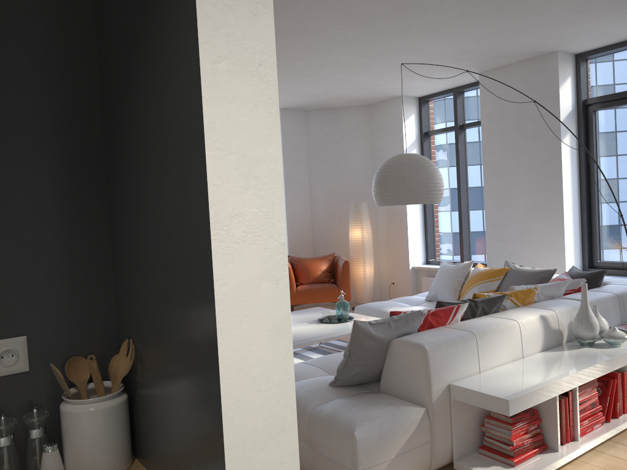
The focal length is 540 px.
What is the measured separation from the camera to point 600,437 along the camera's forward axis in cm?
309

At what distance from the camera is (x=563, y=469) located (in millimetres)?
2896

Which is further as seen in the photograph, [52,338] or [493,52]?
[493,52]

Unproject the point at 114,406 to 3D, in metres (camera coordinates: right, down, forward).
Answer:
(-0.46, 0.39, 1.25)

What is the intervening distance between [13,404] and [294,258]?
20.7 ft

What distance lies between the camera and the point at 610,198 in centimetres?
583

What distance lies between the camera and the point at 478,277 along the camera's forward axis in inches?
209

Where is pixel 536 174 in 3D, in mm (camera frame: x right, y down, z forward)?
(2463, -667, 6008)

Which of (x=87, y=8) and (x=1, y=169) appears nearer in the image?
(x=1, y=169)

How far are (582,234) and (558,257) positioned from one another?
0.42m

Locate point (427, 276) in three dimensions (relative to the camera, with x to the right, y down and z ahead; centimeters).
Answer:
(160, 58, 761)

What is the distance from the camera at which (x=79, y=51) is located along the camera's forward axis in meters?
1.35

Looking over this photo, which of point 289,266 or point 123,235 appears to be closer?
point 123,235

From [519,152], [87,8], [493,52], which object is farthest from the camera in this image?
[519,152]

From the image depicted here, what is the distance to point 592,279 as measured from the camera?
14.5 feet

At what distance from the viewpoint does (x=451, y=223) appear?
7604mm

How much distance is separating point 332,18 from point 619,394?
3405 millimetres

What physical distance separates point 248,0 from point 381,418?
2204 millimetres

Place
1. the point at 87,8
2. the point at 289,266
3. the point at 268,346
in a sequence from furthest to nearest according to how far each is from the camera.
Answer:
the point at 289,266
the point at 87,8
the point at 268,346

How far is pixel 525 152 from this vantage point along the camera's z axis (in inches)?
240

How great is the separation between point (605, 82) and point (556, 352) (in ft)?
12.3

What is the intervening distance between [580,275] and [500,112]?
8.27ft

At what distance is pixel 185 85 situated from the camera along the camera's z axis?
3.12ft
